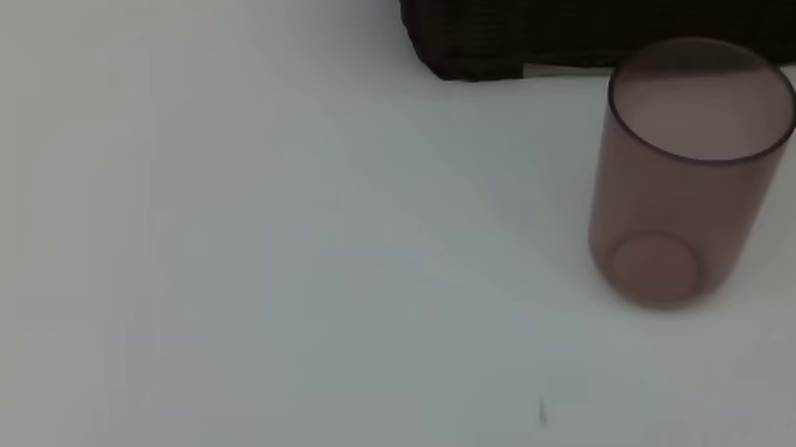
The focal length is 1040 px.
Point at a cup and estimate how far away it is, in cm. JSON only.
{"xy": [691, 172], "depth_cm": 37.5}
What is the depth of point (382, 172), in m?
0.508
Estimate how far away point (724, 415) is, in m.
0.417
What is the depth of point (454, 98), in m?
0.541
